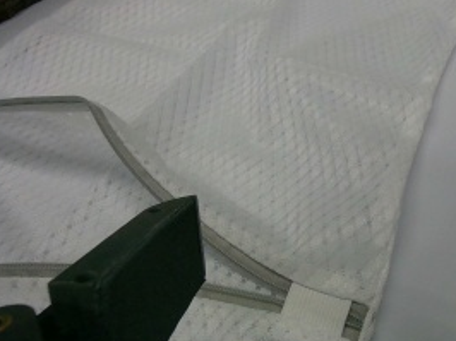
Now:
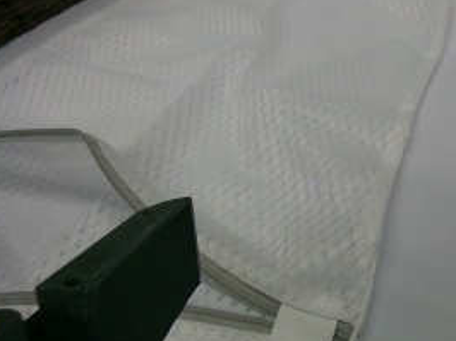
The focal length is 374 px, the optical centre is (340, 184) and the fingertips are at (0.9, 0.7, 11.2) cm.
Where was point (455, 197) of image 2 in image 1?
out of view
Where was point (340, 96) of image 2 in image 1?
[357, 67]
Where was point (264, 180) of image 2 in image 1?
[277, 154]
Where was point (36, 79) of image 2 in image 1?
[46, 49]
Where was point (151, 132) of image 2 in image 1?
[161, 103]
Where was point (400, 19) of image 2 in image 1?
out of view
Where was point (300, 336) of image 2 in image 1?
[312, 316]
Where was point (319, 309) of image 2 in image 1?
[332, 288]
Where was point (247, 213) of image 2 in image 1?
[258, 187]
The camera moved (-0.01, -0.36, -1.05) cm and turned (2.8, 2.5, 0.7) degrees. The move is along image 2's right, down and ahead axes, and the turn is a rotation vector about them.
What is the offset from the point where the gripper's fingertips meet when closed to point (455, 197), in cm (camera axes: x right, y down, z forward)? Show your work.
Match in image 1: out of view, so can't triangulate
Depth ≈ 19.5 cm
Right of the camera = (x - centre x) * depth / focal length = (455 - 340) * 19.5 / 374 = 6.0 cm
Down from the camera = (y - centre y) * depth / focal length = (197 - 184) * 19.5 / 374 = 0.7 cm
From the fingertips = (right, down, depth) - fingertips = (6.0, 0.7, 19.5) - (0.9, 0.7, 11.2) = (5.1, 0.0, 8.3) cm
Between the fingers? no
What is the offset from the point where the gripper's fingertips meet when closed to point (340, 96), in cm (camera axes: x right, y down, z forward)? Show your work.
Match in image 1: (357, 67)
Lens distortion: small
Without the rotation = (357, 67) rotated by (-2.8, -2.5, -0.7) degrees = (339, 87)
Disparity in y = 87 - 96 = -9 px, too small to triangulate
Depth ≈ 24.4 cm
Right of the camera = (x - centre x) * depth / focal length = (340 - 340) * 24.4 / 374 = 0.0 cm
Down from the camera = (y - centre y) * depth / focal length = (96 - 184) * 24.4 / 374 = -5.7 cm
From the fingertips = (right, down, depth) - fingertips = (0.0, -5.7, 24.4) - (0.9, 0.7, 11.2) = (-0.9, -6.4, 13.2) cm
Between the fingers? no
